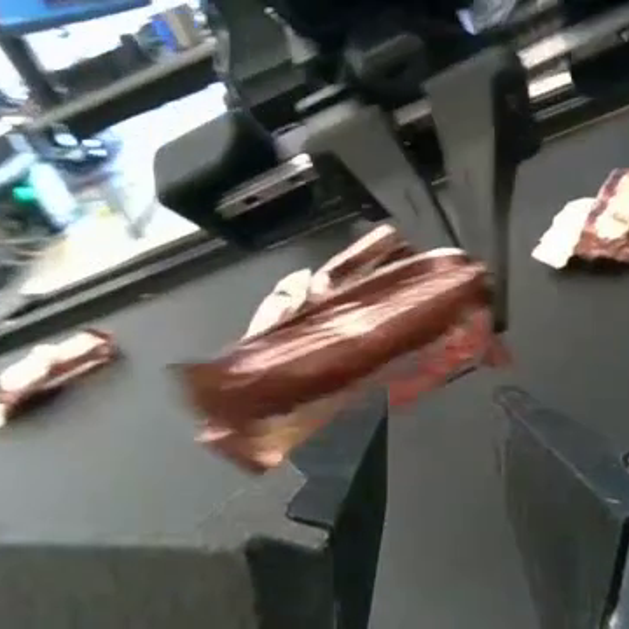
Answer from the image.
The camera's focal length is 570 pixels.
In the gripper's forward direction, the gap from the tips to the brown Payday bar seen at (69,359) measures 31.4 cm.
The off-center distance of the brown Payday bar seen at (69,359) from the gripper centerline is 27.1 cm left.
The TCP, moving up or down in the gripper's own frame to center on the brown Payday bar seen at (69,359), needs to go 12.7 cm down.
